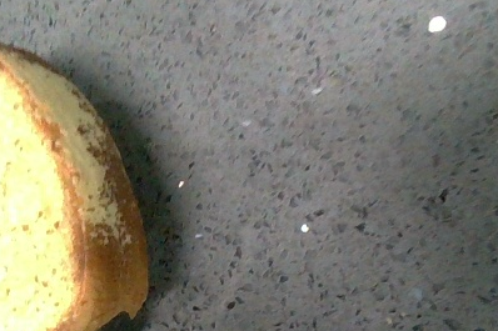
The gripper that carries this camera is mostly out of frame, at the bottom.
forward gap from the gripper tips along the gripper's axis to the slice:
30 mm
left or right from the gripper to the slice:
Left
